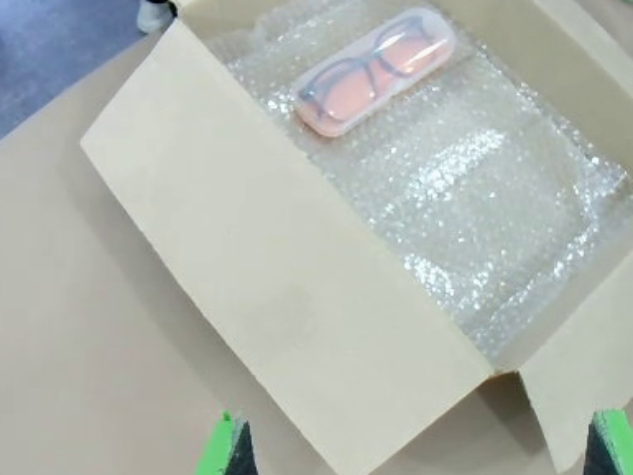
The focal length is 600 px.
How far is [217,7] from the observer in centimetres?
46.1

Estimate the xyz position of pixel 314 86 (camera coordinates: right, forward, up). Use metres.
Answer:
(-0.003, 0.493, 0.127)

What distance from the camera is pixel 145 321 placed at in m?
0.447

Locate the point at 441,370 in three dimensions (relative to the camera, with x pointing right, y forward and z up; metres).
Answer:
(0.077, 0.359, -0.083)

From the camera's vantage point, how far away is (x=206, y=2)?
45.0 cm

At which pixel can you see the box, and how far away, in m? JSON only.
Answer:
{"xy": [283, 275], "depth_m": 0.395}

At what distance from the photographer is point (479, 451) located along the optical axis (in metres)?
0.429

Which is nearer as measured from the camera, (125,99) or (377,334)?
(377,334)

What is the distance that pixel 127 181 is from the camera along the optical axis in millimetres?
441

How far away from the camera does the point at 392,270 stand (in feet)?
1.218

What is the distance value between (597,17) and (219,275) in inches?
20.00

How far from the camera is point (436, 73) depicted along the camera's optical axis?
1.742ft

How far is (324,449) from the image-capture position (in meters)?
0.386

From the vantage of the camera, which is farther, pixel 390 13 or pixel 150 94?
pixel 390 13

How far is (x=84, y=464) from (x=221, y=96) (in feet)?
0.946

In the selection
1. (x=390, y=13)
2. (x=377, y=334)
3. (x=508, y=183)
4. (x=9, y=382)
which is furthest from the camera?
(x=390, y=13)

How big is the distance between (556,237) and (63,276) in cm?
41.3

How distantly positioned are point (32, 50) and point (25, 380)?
147.0 cm
